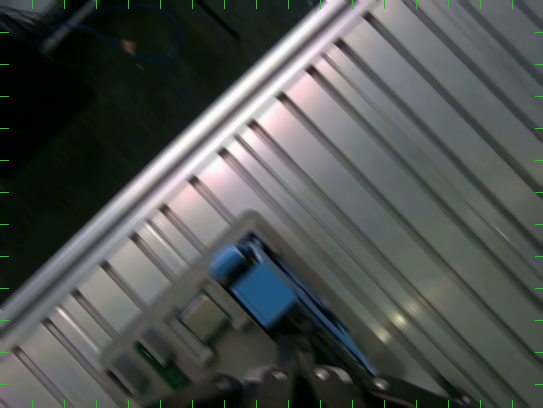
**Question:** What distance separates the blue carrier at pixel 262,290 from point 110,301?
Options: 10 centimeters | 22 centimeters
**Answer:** 22 centimeters

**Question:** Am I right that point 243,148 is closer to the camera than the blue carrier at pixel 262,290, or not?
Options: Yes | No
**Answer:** No

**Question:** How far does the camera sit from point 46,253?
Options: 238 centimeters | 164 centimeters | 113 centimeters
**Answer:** 113 centimeters

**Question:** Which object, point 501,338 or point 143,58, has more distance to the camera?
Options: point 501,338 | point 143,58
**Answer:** point 143,58

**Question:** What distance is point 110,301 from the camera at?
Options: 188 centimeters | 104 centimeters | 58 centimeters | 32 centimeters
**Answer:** 32 centimeters

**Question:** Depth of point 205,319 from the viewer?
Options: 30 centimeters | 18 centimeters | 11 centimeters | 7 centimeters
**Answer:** 30 centimeters

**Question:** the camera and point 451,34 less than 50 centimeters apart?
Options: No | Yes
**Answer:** Yes

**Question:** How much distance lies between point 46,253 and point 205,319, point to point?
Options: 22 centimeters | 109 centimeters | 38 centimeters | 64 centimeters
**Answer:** 109 centimeters

